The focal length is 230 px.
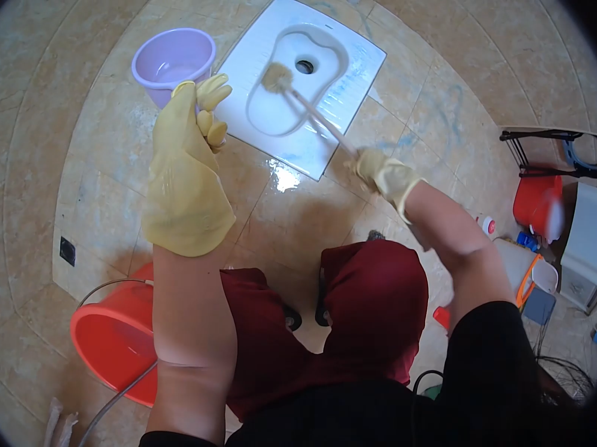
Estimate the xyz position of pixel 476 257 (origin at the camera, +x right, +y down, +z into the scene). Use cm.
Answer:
(24.2, 4.6, 24.0)

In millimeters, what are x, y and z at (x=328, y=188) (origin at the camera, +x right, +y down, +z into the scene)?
(92, -105, 686)

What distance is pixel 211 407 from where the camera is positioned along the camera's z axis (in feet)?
0.59

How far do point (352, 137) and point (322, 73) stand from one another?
0.29m

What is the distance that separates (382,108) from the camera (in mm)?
638

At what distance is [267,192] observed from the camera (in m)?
0.65

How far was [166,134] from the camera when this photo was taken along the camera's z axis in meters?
0.18

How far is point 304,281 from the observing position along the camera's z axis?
73.2 centimetres

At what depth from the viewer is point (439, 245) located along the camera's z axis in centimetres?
31.0

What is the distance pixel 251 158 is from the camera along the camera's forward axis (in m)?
0.62

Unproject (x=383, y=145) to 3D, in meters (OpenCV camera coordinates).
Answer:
(0.277, -0.248, 0.674)

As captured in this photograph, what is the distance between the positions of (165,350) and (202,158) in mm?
219

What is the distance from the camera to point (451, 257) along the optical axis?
0.28 metres

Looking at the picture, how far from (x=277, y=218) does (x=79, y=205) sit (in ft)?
2.37

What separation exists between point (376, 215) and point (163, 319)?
0.68 meters

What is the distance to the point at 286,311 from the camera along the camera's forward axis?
731 millimetres

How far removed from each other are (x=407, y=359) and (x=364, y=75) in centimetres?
76.4
